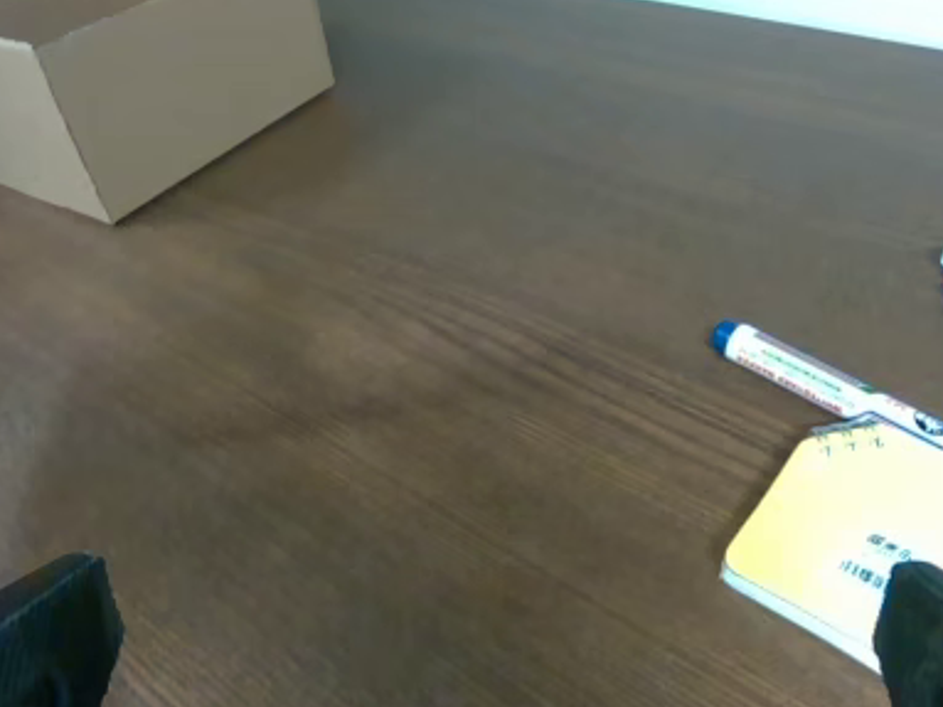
the notepad along-axis offset from the fingertips: 0.137 m
the box at pixel [109, 30] depth value: 0.405 m
the box at pixel [109, 30] lateral position vs fingertips: 0.202 m to the left
the notepad side relative to gripper (left/right): right
